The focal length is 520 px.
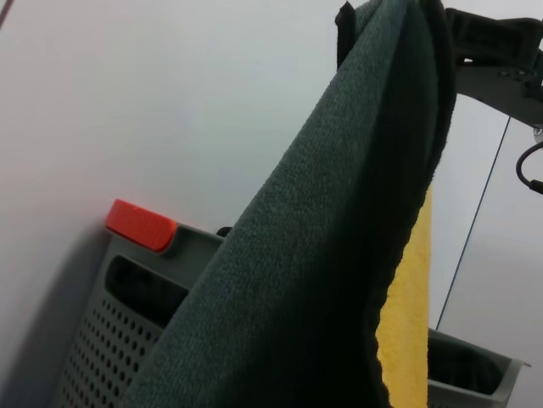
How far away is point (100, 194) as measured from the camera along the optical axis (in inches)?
17.07

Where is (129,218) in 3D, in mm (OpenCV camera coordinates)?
(-102, 9, 388)

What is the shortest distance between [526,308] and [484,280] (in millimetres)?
67

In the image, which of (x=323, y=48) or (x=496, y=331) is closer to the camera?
(x=323, y=48)

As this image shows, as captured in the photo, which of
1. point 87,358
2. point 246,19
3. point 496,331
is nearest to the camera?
point 87,358

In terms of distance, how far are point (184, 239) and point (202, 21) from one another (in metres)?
0.222

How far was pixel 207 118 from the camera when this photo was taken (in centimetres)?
48.1

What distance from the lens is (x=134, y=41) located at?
16.75 inches

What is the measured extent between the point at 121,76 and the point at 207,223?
158mm

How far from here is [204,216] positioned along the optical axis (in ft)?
1.640

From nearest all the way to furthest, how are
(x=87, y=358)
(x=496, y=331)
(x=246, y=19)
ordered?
(x=87, y=358) < (x=246, y=19) < (x=496, y=331)

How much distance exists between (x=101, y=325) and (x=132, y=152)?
0.148 m

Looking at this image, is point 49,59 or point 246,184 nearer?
point 49,59

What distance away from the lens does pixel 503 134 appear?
0.801 m

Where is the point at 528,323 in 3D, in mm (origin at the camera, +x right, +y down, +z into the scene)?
(353, 158, 704)

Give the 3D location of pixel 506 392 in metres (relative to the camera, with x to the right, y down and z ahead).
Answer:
(0.190, 0.147, 0.412)

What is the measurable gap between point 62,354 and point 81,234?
0.339 ft

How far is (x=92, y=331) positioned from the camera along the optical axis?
38.7 centimetres

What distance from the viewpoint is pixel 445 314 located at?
77.6 centimetres

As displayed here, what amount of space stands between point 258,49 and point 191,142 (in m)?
0.113

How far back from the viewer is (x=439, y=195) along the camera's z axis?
72.9 centimetres

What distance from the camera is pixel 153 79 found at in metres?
0.442

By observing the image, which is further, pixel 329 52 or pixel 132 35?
pixel 329 52
